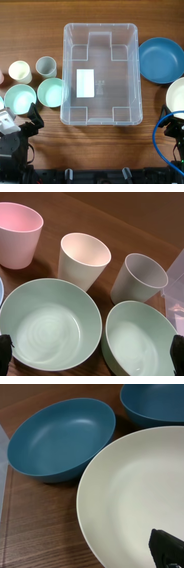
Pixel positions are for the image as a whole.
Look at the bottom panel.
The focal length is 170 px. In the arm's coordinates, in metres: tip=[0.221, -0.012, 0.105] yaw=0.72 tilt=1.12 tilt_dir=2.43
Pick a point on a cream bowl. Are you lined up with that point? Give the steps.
Cream bowl: at (168, 496)
Spot straight below the gripper: (96, 561)
Offset right in the image ≈ 0.091 m
Offset up in the image ≈ 0.080 m
Image right, in the arm's axes = (cos(yaw), sin(yaw)) = (cos(0.72), sin(0.72)) = (0.752, 0.659)
Image up, in the arm's axes = (-sin(yaw), cos(yaw)) = (-0.659, 0.752)
Move = offset right × image right + offset up × image up = 0.091 × (0.752, 0.659) + 0.080 × (-0.659, 0.752) = (0.016, 0.120) m
Target = tip + move = (0.221, -0.012) + (0.016, 0.120) = (0.237, 0.108) m
Distance to move = √(0.016² + 0.120²) = 0.121 m
Lined up (within 0.02 m)? 0.121 ≥ 0.02, so no
